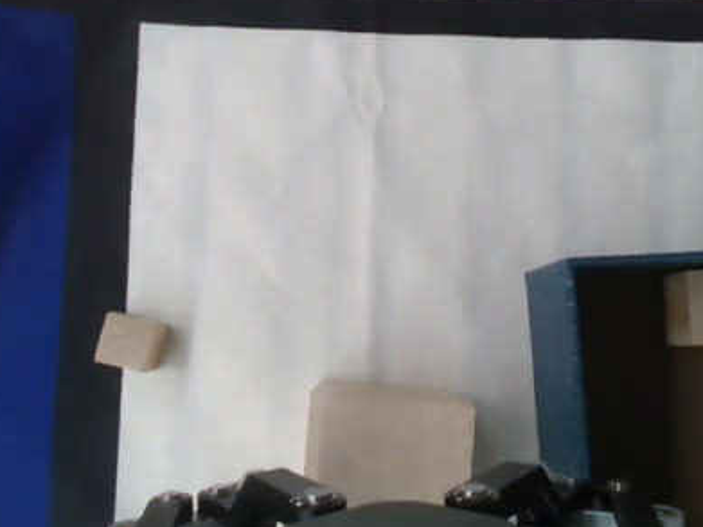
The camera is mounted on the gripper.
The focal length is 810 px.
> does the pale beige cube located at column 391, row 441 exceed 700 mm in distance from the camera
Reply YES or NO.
NO.
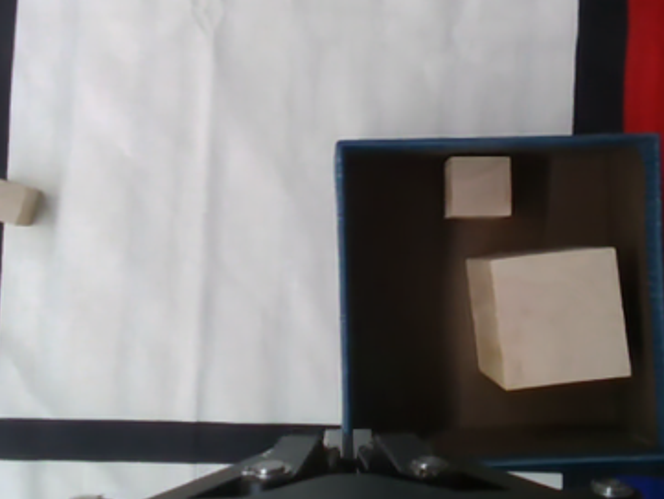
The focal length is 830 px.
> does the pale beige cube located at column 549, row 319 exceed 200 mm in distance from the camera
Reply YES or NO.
YES.
